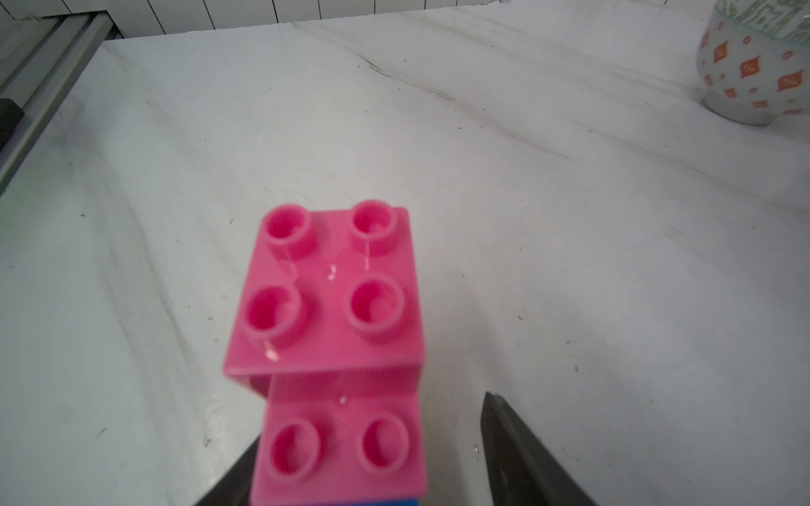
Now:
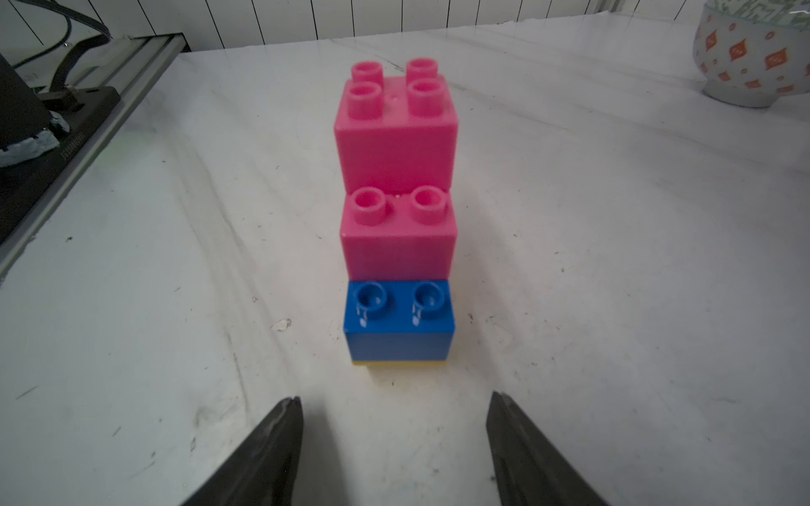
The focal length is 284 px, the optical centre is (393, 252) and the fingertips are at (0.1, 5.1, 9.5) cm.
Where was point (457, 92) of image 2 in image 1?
[443, 104]
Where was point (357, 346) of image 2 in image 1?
out of view
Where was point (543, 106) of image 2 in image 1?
[539, 123]
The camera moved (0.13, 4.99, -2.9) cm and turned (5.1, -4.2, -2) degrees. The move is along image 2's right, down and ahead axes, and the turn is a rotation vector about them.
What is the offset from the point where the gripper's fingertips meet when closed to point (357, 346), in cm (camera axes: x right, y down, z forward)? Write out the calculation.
In image 1: out of view, so can't triangulate
Estimated depth ≈ 8.8 cm
Right of the camera ≈ -1.1 cm
Down from the camera ≈ 2.7 cm
From the fingertips = (right, down, depth) - fingertips = (-1.1, 2.7, 8.8) - (0.1, 5.1, 9.5) = (-1.2, -2.4, -0.7) cm
Would closing now pinch that exact spot? no
